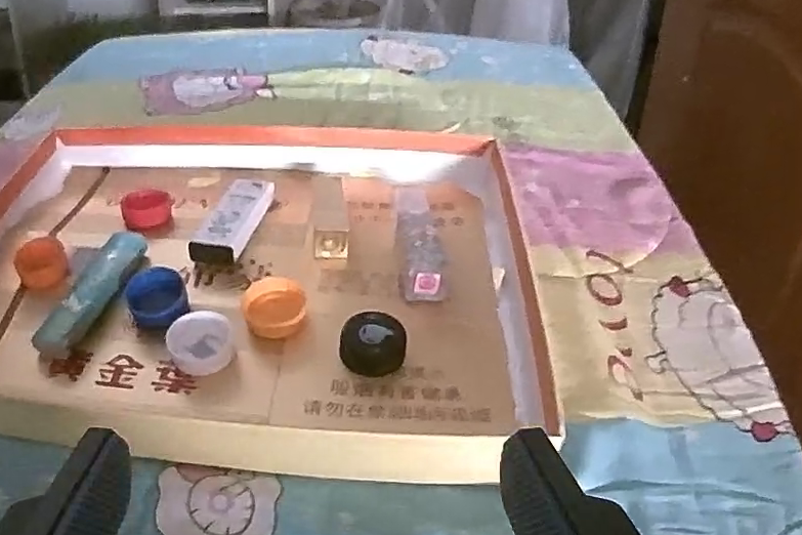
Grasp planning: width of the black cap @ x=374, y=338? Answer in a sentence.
For the black cap @ x=374, y=338, the width is 2.9 cm.
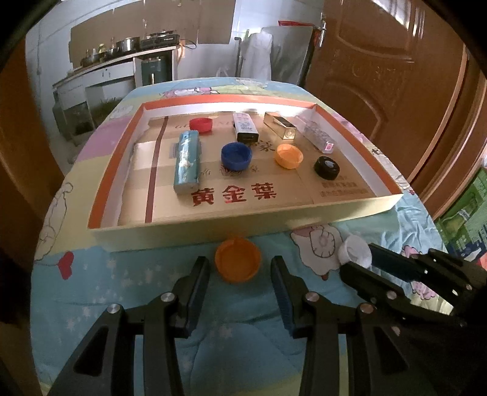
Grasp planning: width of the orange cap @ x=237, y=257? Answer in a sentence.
For the orange cap @ x=237, y=257, the width is 3.0 cm.
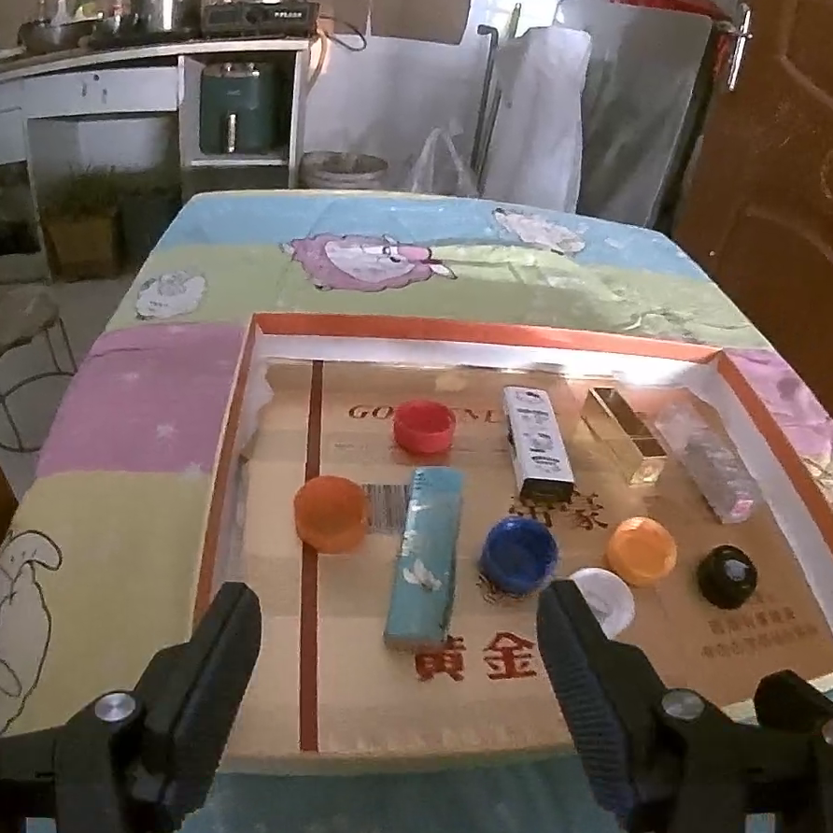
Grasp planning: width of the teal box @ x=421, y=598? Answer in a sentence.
For the teal box @ x=421, y=598, the width is 2.2 cm.
